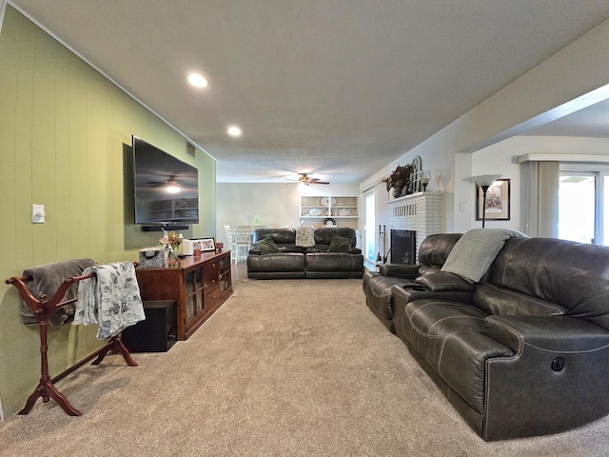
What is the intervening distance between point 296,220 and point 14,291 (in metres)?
7.58

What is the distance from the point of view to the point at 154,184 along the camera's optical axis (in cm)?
289

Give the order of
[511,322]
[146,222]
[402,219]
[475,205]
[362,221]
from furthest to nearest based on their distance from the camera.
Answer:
[362,221] → [402,219] → [475,205] → [146,222] → [511,322]

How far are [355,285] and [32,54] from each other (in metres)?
4.57

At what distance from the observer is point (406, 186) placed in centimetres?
488

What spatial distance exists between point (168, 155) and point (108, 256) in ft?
4.57

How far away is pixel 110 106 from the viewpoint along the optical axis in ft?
7.93

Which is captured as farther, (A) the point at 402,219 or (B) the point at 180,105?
(A) the point at 402,219

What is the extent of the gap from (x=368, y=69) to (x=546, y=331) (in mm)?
2207

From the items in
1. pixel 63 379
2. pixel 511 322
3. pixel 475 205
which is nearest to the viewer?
pixel 511 322

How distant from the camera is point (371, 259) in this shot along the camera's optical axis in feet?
26.0

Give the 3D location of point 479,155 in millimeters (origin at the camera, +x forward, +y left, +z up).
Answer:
(4172, -2748, 1146)

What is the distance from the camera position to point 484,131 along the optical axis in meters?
2.95

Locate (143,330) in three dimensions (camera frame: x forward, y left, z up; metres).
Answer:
(2.26, 1.38, -0.87)

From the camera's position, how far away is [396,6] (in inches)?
62.9

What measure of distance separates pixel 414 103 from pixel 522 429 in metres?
2.91

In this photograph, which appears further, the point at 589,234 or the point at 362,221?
the point at 362,221

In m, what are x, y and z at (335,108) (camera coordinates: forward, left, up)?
(3.07, -0.36, 1.39)

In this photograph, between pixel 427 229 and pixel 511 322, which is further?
pixel 427 229

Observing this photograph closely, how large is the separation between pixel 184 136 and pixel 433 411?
432 cm

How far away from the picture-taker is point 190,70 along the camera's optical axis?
2.28 m

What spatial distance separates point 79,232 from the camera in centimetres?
205

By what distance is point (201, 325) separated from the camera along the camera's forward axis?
9.38 feet
